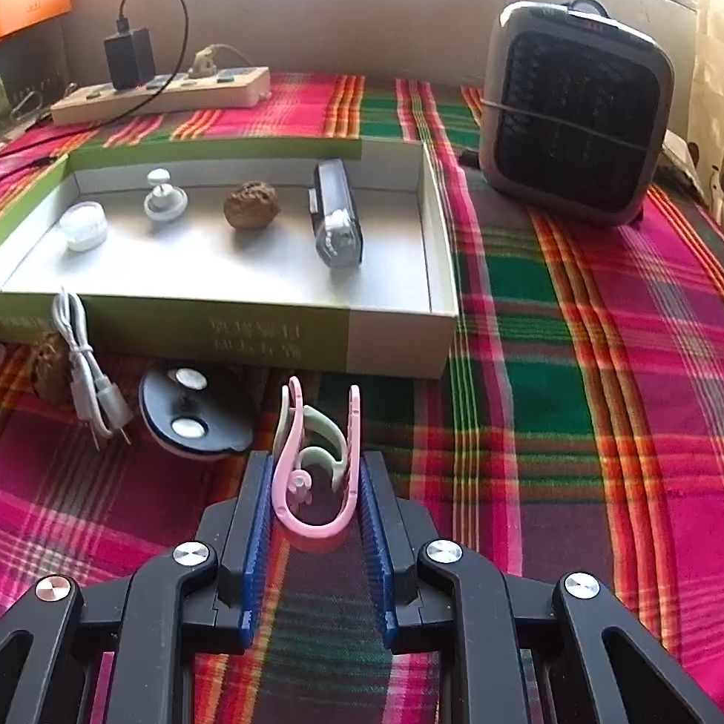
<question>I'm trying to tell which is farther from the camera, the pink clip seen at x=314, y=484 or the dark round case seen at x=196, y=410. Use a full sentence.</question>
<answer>Of the pink clip seen at x=314, y=484 and the dark round case seen at x=196, y=410, the camera is farther from the dark round case.</answer>
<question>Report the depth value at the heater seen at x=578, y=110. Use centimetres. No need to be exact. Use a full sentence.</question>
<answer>The distance from the camera to the heater seen at x=578, y=110 is 20 cm.</answer>
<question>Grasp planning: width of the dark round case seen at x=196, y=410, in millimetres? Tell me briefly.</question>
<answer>The dark round case seen at x=196, y=410 measures 39 mm across.</answer>
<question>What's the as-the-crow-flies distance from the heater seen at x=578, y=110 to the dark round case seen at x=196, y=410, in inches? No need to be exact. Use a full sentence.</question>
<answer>The vector from the heater seen at x=578, y=110 to the dark round case seen at x=196, y=410 has a length of 10 in.</answer>
